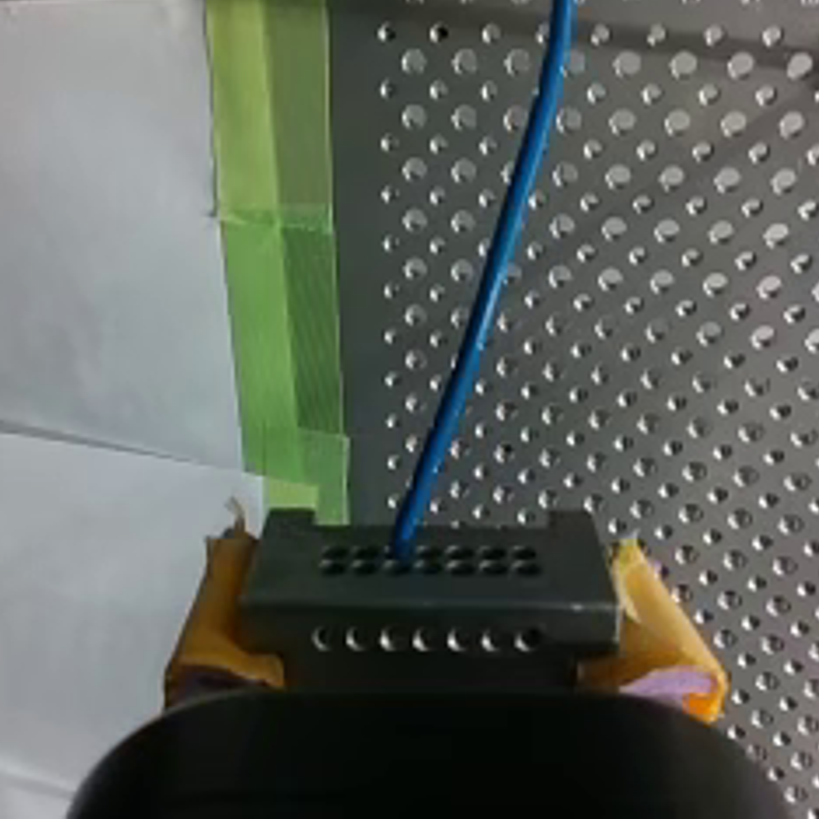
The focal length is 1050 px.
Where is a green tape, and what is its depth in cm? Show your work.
Pixel: (292, 285)
Edges: (224, 252), (333, 247)
Apparent size = √((333 - 224)² + (252 - 247)²) = 109 px
Physical size ≈ 4.8 cm
Distance from the camera = focal length · physical size / apparent size = 1050 · 4.8 / 109 = 46.2 cm
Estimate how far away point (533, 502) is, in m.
0.465
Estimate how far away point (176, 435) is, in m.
0.497
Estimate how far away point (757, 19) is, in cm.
37.0
